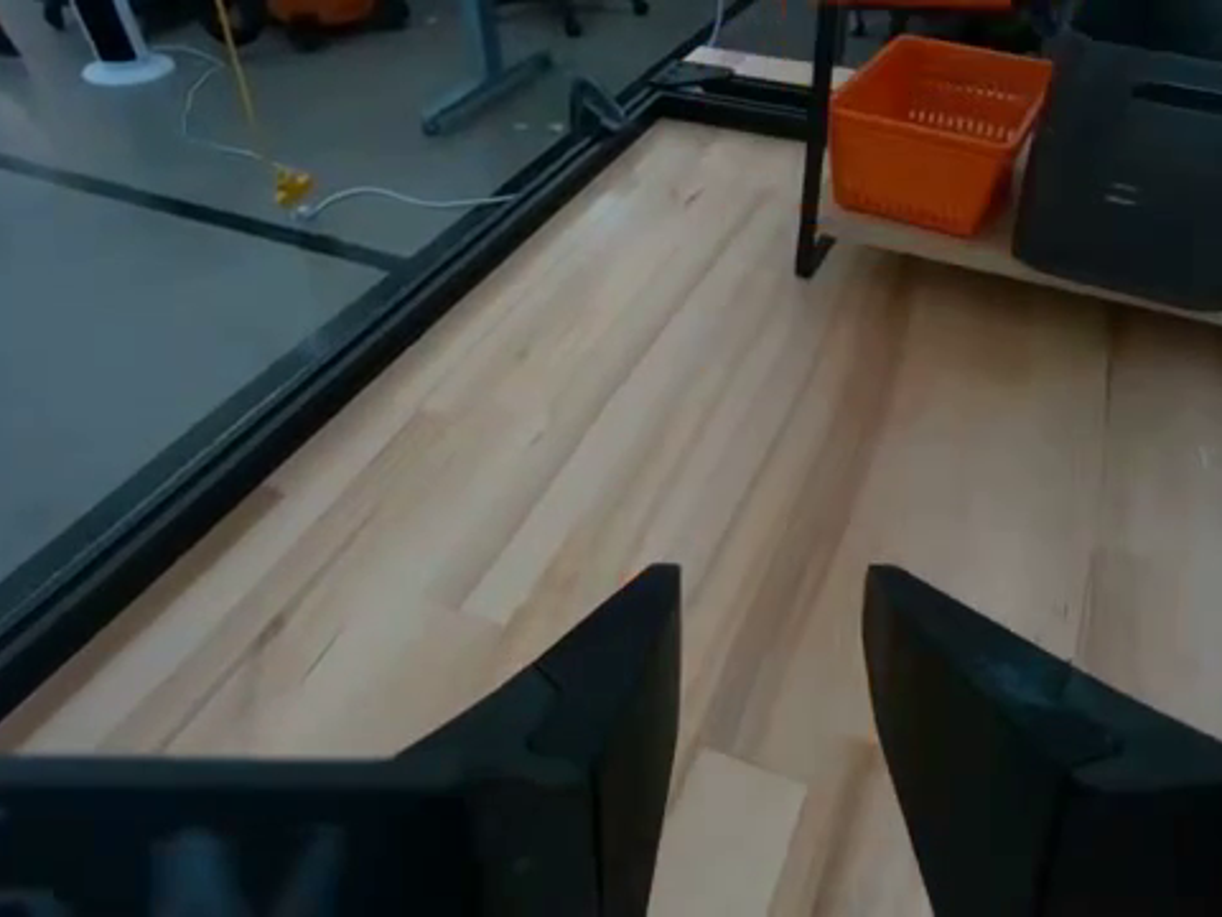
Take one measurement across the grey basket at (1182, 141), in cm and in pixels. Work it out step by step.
True size ≈ 13.0 cm
Edges: (1169, 305), (1212, 62)
Apparent size = sqrt((1212 - 1169)^2 + (305 - 62)^2) = 247 px
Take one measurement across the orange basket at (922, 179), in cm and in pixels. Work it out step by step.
True size ≈ 10.6 cm
Edges: (834, 107), (1017, 152)
Apparent size = sqrt((1017 - 834)^2 + (152 - 107)^2) = 188 px
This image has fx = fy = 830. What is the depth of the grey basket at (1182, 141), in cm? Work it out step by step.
Distance = focal length * true size / apparent size = 830 * 13.0 / 247 = 43.7 cm
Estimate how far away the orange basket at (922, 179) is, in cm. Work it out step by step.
Distance = focal length * true size / apparent size = 830 * 10.6 / 188 = 46.8 cm
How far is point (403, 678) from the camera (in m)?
0.33
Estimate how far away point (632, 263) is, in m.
0.56
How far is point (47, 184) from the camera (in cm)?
256.0
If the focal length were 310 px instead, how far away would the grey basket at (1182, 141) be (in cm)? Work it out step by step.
Distance = focal length * true size / apparent size = 310 * 13.0 / 247 = 16.3 cm
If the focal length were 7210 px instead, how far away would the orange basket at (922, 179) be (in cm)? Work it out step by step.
Distance = focal length * true size / apparent size = 7210 * 10.6 / 188 = 406.5 cm
